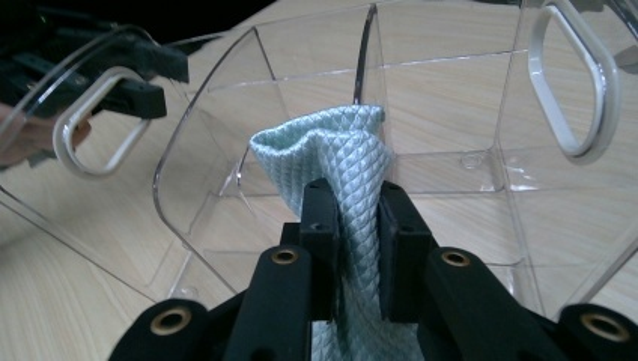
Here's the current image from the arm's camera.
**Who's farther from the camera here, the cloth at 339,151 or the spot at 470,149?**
spot at 470,149

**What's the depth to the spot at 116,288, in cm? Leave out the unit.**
25.9

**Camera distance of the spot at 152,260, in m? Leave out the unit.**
0.269

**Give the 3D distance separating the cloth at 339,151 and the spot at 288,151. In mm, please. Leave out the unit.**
22

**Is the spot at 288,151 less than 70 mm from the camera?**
No

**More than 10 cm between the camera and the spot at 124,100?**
Yes

